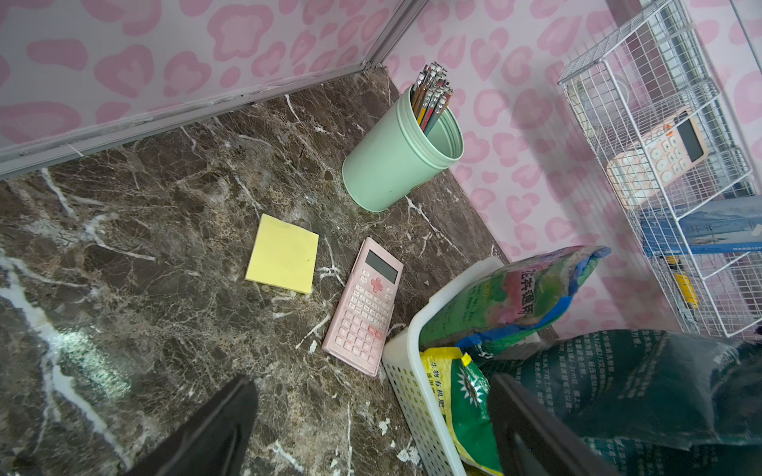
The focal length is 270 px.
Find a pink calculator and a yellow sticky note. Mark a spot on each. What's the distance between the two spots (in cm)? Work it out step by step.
Pink calculator: pixel (355, 338), depth ~ 33.4 cm
Yellow sticky note: pixel (284, 253), depth ~ 32.0 cm
Offset across the image ~ 13.1 cm
Depth offset = 33.4 - 32.0 = 1.4 cm
Total distance = sqrt(offset across the image**2 + depth offset**2) = sqrt(13.1**2 + 1.4**2) = 13.2 cm
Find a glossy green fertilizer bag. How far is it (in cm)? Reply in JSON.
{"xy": [514, 301], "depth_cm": 26.5}
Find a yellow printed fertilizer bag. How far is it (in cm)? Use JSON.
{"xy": [458, 384], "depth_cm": 26.9}
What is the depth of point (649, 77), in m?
0.413
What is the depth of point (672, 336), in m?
0.221
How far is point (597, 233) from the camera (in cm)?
58.4
